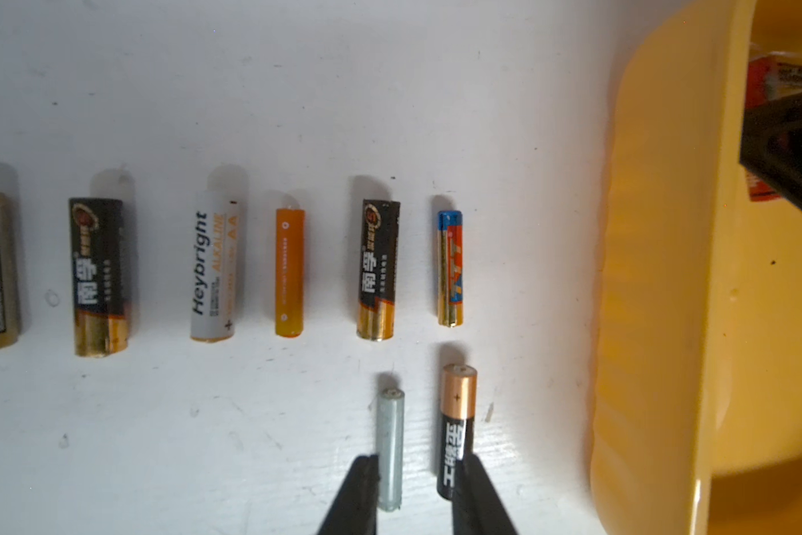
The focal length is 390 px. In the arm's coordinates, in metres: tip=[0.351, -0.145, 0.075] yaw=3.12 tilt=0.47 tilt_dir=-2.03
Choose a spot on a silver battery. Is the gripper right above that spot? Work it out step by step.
Silver battery: at (388, 427)
Where the gripper would land: (388, 379)
Gap right in the image ≈ -0.002 m
Gap up in the image ≈ -0.015 m
Image right, in the arm's axes = (cos(yaw), sin(yaw)) = (cos(3.12), sin(3.12)) = (-1.000, 0.022)
Image up, in the arm's axes = (-sin(yaw), cos(yaw)) = (-0.022, -1.000)
Move = gap right * image right + gap up * image up = -0.002 * (-1.000, 0.022) + (-0.015) * (-0.022, -1.000) = (0.002, 0.015) m
Goal = tip + move = (0.351, -0.145) + (0.002, 0.015) = (0.353, -0.130) m
Distance to move = sqrt(0.002^2 + 0.015^2) = 0.015 m
Lined up (within 0.02 m)? 0.015 < 0.02, so yes
